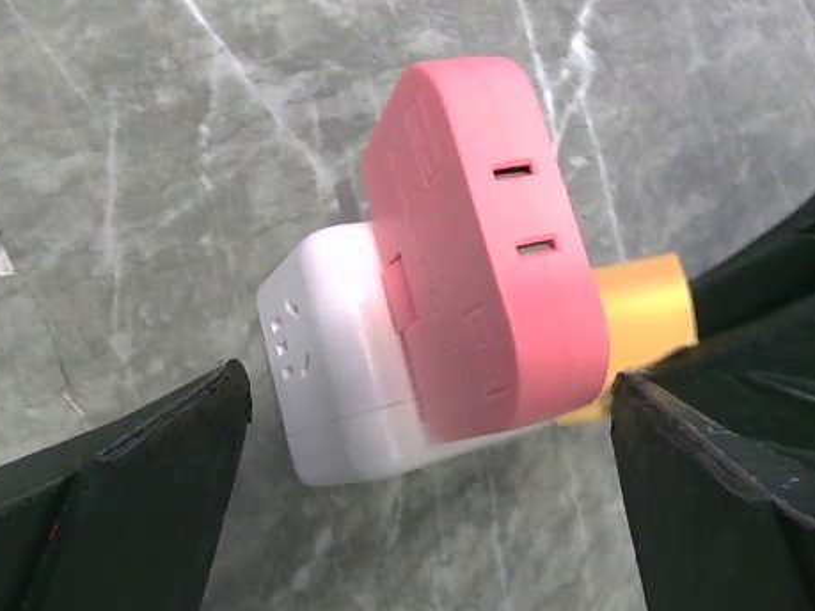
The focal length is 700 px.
How should the gripper move laterally to line up with the white cube socket adapter: to the right or to the left?
Answer:
left
From the camera's view, to reach the yellow plug, which way must the white cube socket adapter travel horizontally?
Answer:
right
